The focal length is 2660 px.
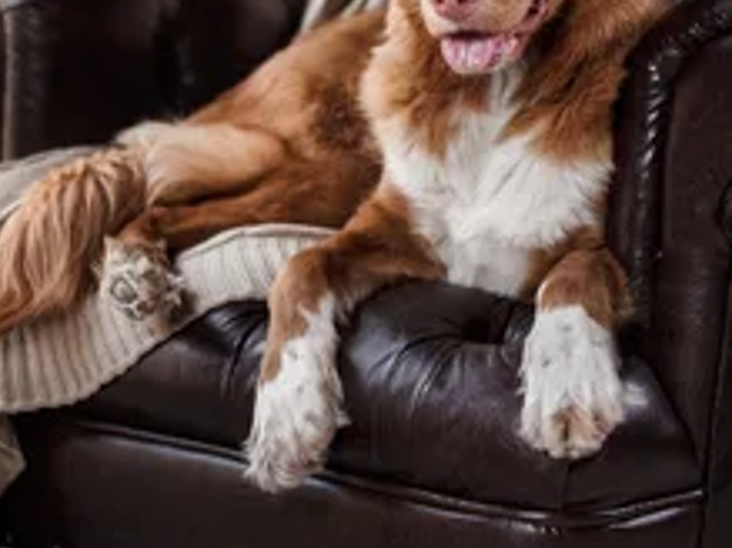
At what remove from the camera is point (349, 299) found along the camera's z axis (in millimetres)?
2407

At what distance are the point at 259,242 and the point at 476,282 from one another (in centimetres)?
21

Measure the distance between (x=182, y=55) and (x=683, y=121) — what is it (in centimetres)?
95

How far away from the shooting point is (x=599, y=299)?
230 centimetres

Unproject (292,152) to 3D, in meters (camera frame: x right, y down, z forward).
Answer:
(-0.08, -0.12, 2.72)

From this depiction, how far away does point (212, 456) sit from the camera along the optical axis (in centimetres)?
246

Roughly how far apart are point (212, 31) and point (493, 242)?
819mm

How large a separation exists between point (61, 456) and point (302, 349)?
1.12 ft

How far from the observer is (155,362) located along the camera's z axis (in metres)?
2.47

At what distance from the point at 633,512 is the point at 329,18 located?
1.03 meters

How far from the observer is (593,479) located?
225 centimetres

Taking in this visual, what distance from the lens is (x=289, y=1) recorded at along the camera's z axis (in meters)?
3.26

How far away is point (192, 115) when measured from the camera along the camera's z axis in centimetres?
298

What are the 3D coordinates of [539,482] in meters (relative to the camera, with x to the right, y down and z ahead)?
(0.15, 0.18, 2.25)

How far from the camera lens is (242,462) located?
2438 millimetres

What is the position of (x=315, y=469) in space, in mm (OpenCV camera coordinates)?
(-45, 174, 2367)

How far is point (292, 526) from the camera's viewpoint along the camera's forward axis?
95.1 inches

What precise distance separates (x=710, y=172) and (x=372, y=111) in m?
0.39
